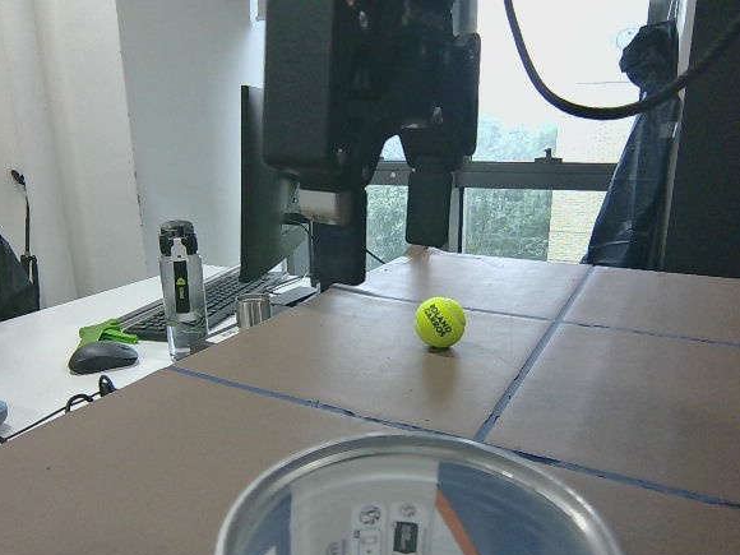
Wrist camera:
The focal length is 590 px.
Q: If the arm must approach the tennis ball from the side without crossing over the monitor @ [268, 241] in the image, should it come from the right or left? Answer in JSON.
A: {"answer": "right"}
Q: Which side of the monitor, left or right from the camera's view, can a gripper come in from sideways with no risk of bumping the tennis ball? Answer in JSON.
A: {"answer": "left"}
